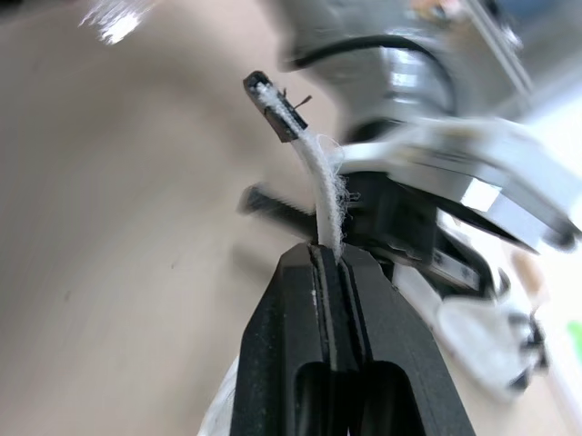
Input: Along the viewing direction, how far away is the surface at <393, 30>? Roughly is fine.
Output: 7 in.
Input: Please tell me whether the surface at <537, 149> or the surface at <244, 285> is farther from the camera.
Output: The surface at <244, 285>.
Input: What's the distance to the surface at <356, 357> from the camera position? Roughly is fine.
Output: 2 in.
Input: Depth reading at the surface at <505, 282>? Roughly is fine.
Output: 10 in.
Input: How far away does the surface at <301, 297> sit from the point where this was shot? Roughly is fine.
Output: 3 in.
